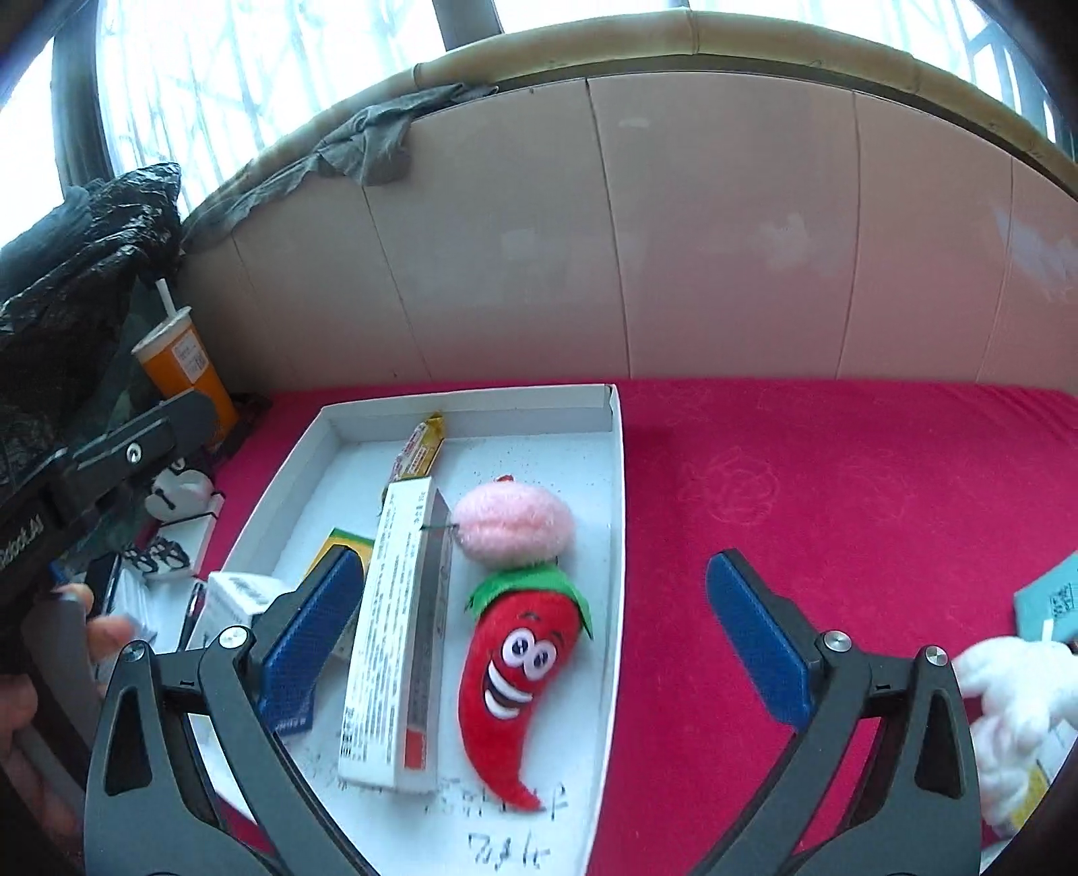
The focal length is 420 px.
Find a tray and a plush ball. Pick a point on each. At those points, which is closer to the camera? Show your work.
Tray: pixel (617, 506), depth ≈ 21.4 cm
Plush ball: pixel (516, 523), depth ≈ 18.1 cm
Compare the depths: 18.1 < 21.4
Closer to the camera: plush ball
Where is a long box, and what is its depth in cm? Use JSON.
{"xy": [398, 634], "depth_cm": 16.6}
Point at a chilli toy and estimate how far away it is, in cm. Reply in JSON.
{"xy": [516, 674], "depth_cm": 15.2}
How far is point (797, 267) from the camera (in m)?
0.250
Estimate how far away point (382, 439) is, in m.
0.346
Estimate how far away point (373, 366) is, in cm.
41.4
